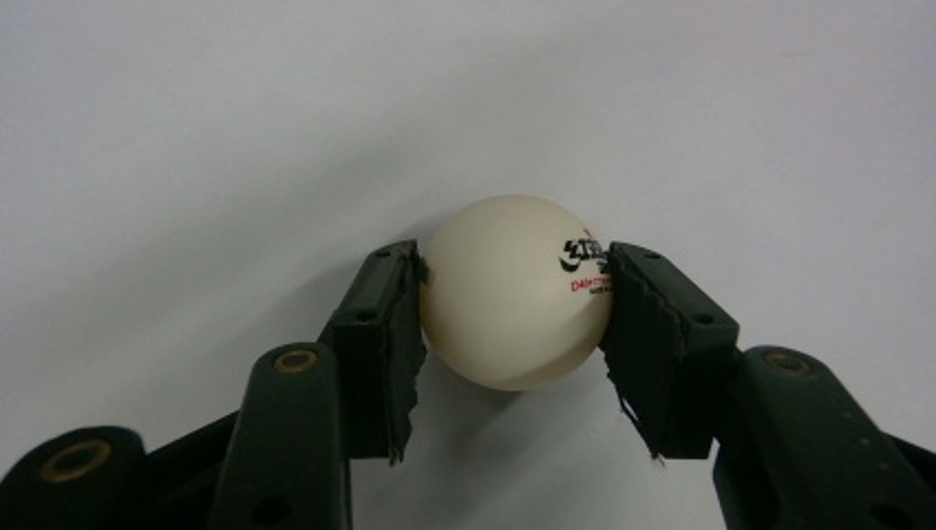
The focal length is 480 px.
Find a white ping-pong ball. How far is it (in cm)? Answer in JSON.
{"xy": [513, 294], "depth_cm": 7.3}
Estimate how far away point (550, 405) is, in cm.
11.6
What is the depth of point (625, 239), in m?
0.129
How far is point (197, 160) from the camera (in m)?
0.127
